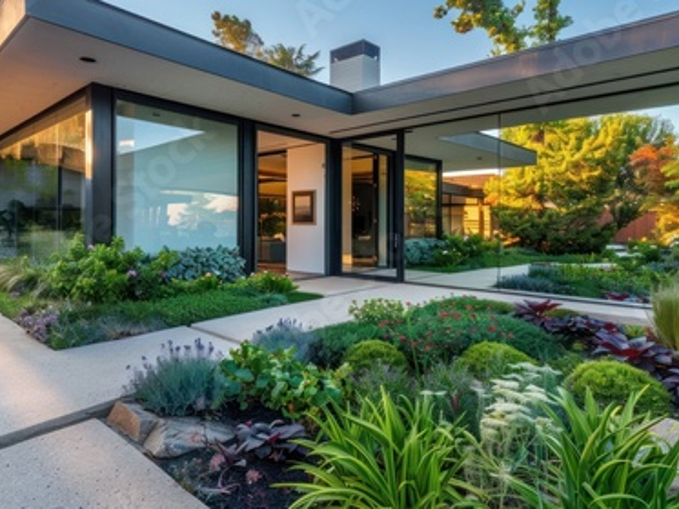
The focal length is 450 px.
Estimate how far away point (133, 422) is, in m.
2.318
